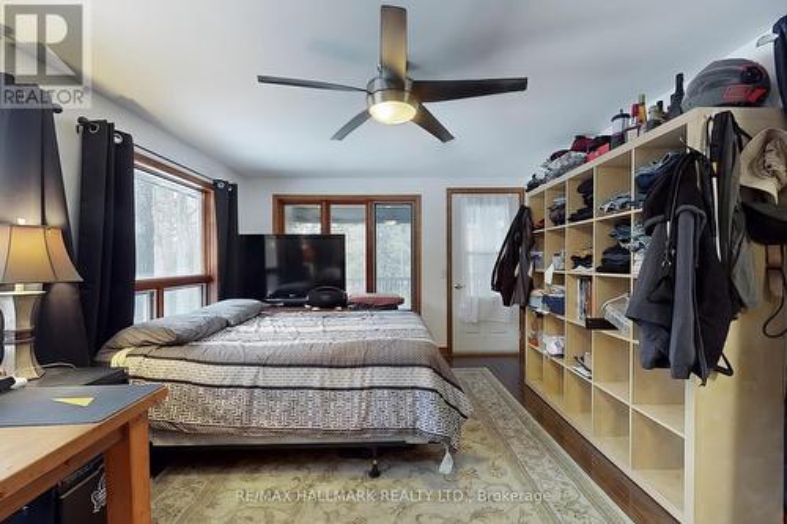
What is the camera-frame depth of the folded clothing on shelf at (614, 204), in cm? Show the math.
Edges: (598, 208), (633, 200)
Physical span across the view ≈ 21.4 cm
Span in the image = √((633 - 598)² + (208 - 200)²) = 36 px
Focal length ≈ 400 px
Distance = focal length · physical span / span in the image = 400 · 21.4 / 36 = 237.8 cm
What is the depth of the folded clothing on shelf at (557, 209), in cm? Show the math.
Edges: (557, 197), (557, 225)
Physical span across the view ≈ 23.5 cm
Span in the image = 225 - 197 = 28 px
Distance = focal length · physical span / span in the image = 400 · 23.5 / 28 = 335.7 cm
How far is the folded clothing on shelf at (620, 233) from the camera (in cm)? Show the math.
Edges: (622, 219), (622, 245)
Physical span across the view ≈ 15.4 cm
Span in the image = 245 - 219 = 26 px
Distance = focal length · physical span / span in the image = 400 · 15.4 / 26 = 236.9 cm
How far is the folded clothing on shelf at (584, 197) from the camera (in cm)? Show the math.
Edges: (585, 179), (582, 220)
Physical span across the view ≈ 29.6 cm
Span in the image = √((585 - 582)² + (220 - 179)²) = 41 px
Distance = focal length · physical span / span in the image = 400 · 29.6 / 41 = 288.8 cm
